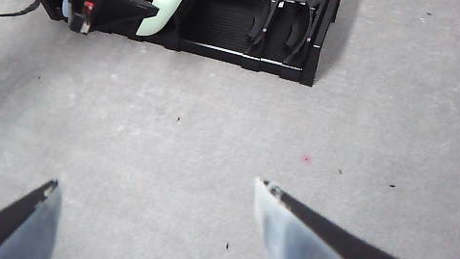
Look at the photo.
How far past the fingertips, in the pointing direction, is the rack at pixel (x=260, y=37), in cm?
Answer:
42 cm
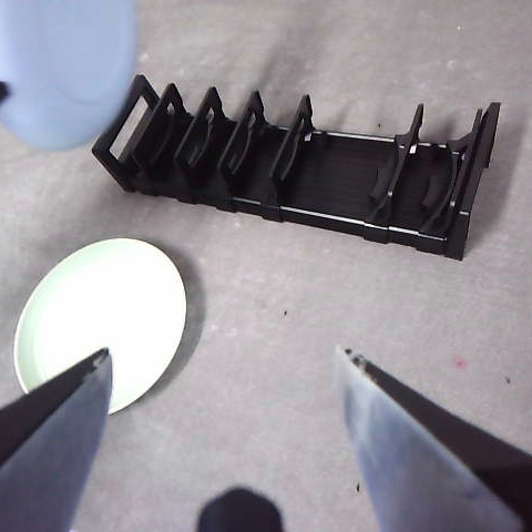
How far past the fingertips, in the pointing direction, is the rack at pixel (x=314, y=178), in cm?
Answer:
42 cm
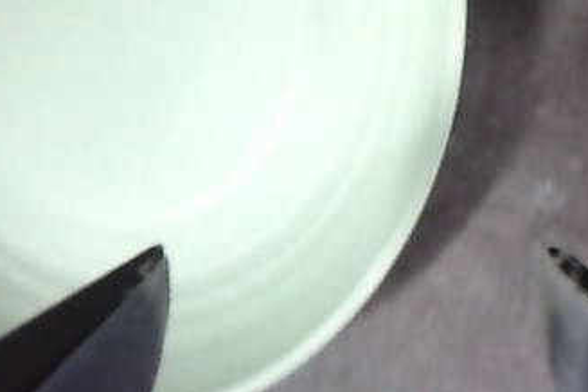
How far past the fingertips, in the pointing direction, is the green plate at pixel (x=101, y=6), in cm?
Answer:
9 cm
